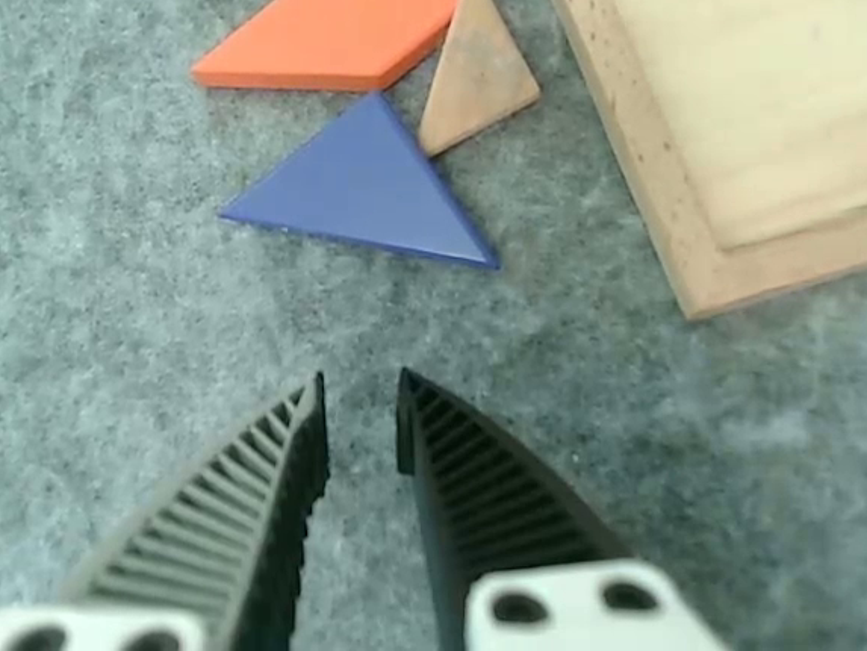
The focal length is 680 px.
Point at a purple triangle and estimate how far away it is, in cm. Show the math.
Pixel: (368, 190)
Edges: (358, 243), (385, 101)
Size in the image = sqrt((385 - 358)^2 + (243 - 101)^2) = 145 px
Physical size ≈ 3.3 cm
Distance from the camera = focal length * physical size / size in the image = 680 * 3.3 / 145 = 15.5 cm
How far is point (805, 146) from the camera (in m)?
0.15
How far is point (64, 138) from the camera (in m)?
0.18
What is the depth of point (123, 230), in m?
0.17
